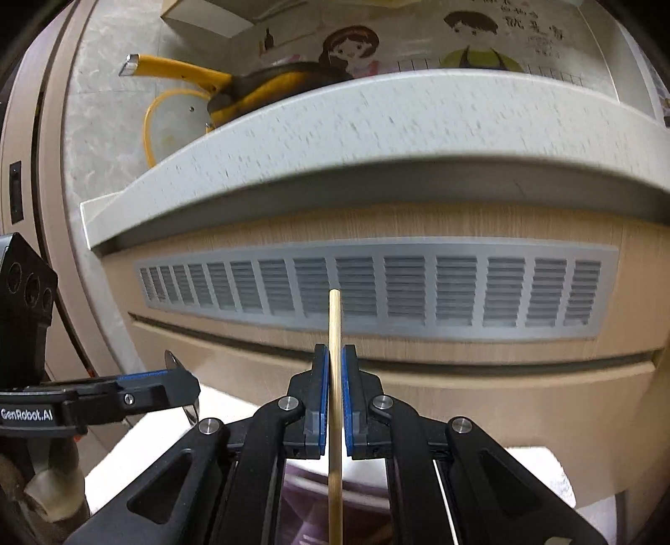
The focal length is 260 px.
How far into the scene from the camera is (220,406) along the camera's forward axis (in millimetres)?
327

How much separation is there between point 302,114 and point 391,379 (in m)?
0.231

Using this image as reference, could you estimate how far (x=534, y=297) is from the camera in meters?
0.148

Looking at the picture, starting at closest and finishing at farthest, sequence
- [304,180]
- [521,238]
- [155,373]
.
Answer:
[155,373]
[521,238]
[304,180]

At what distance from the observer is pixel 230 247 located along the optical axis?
233 millimetres

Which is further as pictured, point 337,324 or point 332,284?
point 332,284

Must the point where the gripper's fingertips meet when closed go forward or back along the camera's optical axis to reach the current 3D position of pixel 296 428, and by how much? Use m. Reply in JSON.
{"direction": "back", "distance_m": 0.058}

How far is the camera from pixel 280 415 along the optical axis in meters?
0.072

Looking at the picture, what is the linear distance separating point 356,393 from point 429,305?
118mm

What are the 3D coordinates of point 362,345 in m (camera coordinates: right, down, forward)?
(0.025, 0.053, 0.219)

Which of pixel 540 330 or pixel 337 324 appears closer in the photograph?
pixel 337 324

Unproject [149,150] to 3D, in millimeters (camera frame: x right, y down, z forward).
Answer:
(-416, -302, 412)

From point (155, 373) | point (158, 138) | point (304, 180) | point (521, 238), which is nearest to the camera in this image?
point (155, 373)

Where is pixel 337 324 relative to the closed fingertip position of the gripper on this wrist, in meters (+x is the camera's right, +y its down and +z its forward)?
(0.001, -0.016, 0.003)

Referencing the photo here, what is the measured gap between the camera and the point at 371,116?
0.411 feet

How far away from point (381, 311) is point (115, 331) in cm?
59.6

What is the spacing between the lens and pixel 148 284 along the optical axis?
12.99 inches

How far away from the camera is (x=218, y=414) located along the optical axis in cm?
31.3

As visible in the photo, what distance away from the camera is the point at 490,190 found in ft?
0.452

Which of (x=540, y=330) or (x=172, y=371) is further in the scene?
(x=540, y=330)

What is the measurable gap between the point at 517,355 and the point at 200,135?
78.4 centimetres

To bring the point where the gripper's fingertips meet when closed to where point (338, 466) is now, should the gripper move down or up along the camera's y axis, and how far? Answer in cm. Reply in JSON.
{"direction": "down", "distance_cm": 4.7}

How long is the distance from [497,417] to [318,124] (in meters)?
0.296

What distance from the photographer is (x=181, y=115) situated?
0.472 meters

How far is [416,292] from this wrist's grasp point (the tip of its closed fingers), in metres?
0.086

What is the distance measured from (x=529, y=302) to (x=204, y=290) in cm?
31.7

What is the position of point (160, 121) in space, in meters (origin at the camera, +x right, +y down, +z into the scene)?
(-0.422, -0.396, 0.426)
